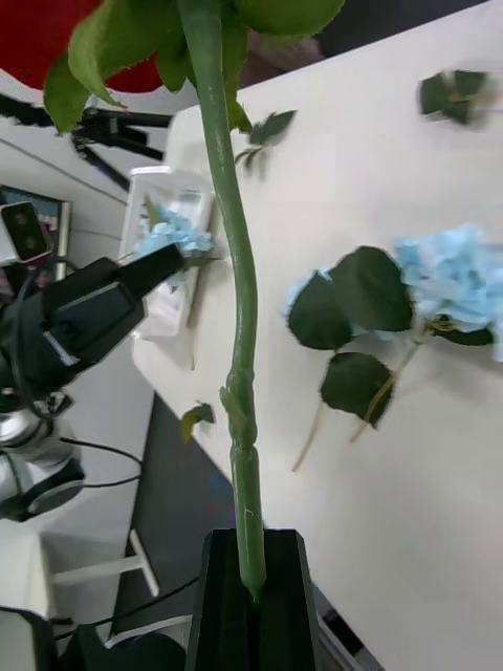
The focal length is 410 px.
1. Which is closer to the camera if you compare the spot at pixel 129,450 and the spot at pixel 157,347? Reply in plain English.
The spot at pixel 157,347 is closer to the camera.
2. Find the distance between the spot at pixel 168,452 and the camera. Reply in plain English.
Looks like 110.3 inches.
3. Tell me the distance between the camera and the spot at pixel 20,564. Reply in plain English.
Looks like 110.5 inches.
4. How far from the camera would you say the spot at pixel 267,206 is? Reply in plain English.
Somewhere near 28.7 inches.
5. What's the z-distance of the spot at pixel 186,348 from the camera? Reply in plain English.
It's roughly 38.1 inches from the lens.
